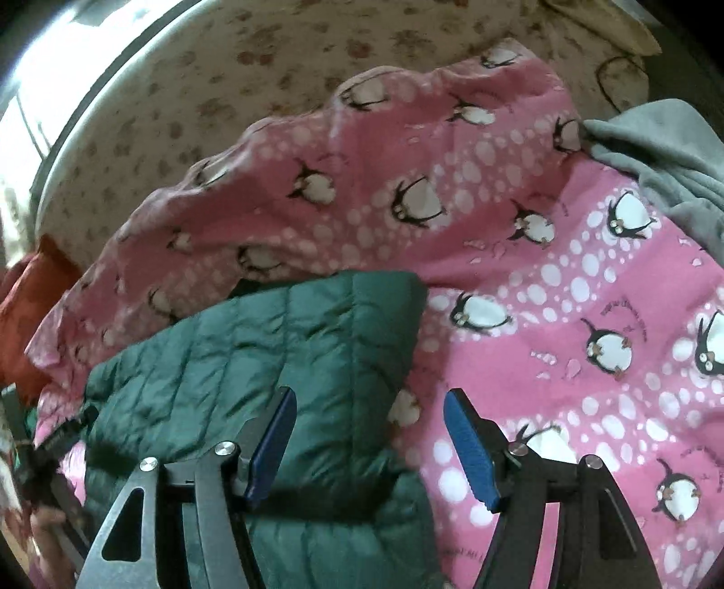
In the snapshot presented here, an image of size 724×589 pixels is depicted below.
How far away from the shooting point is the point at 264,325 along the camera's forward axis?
7.64 inches

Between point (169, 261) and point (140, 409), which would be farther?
point (169, 261)

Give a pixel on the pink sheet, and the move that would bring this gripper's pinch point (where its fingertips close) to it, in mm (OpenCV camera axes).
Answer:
(588, 280), offset (190, -71, 52)

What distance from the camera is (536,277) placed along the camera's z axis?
222 millimetres

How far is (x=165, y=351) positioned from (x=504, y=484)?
0.265 m

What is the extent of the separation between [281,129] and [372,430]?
0.282 metres

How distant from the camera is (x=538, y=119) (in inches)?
7.15

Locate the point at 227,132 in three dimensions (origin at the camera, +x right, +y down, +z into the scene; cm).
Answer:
(-16.4, -22.6, 24.8)

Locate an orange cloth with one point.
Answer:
(31,303)

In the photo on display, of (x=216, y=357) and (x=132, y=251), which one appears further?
(x=132, y=251)

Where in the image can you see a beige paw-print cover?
[226, 67]

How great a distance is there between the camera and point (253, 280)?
303 millimetres

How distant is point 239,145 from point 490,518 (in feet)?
1.243

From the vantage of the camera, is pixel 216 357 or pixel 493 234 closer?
pixel 216 357

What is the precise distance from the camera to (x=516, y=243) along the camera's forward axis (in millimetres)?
235

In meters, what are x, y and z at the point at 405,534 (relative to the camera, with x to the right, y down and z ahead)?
(0.020, 0.106, 0.109)

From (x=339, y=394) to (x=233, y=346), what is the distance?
94mm

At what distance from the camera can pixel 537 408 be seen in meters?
0.161

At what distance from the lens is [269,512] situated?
0.131m

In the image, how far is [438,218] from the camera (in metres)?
0.249

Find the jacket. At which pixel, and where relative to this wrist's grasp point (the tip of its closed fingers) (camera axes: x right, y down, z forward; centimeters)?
(235,363), offset (-8.9, -0.8, 4.7)
